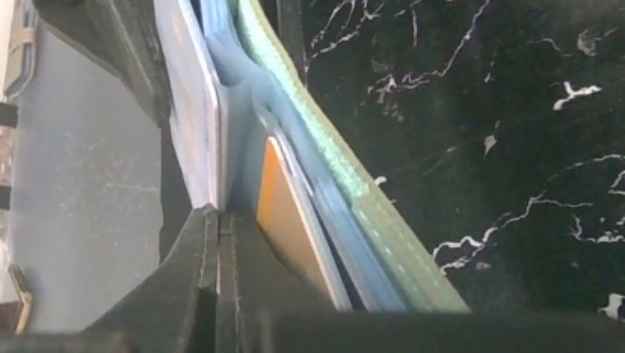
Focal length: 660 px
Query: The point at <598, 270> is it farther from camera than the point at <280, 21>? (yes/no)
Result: no
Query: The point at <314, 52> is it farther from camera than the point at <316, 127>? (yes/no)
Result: yes
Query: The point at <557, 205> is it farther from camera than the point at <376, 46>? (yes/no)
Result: no
